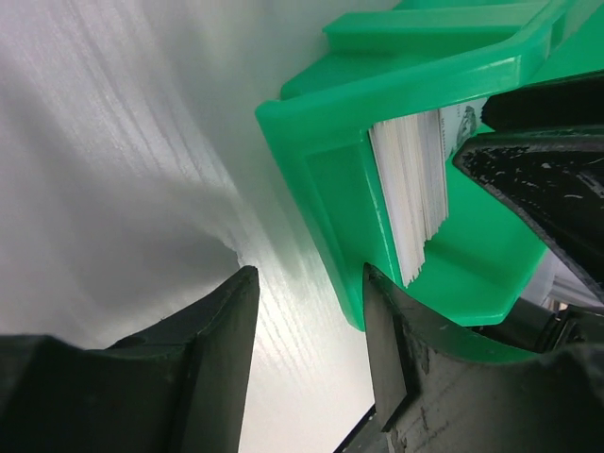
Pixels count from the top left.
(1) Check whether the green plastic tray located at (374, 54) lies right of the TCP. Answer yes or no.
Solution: Yes
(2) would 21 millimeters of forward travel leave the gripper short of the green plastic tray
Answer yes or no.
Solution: Yes
